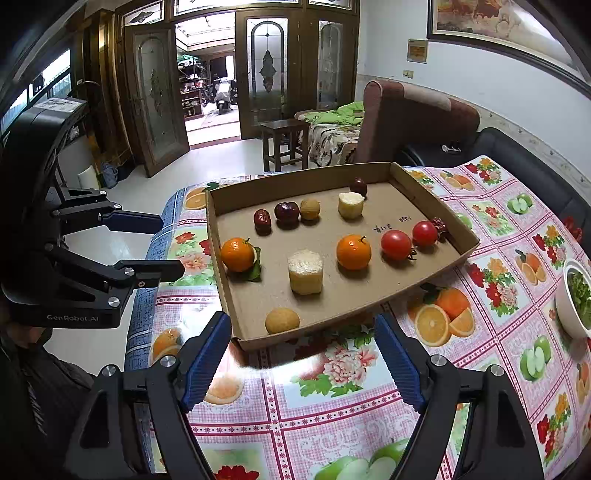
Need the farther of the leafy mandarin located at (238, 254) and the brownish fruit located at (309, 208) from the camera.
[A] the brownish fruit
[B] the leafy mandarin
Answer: A
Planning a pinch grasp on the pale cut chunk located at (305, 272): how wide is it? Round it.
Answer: 3 cm
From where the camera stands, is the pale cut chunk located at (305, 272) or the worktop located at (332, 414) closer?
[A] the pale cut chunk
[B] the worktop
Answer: B
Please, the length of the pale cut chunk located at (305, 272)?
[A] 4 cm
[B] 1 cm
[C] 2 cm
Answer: A
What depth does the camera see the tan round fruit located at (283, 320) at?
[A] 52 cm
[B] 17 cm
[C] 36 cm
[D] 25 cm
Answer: B
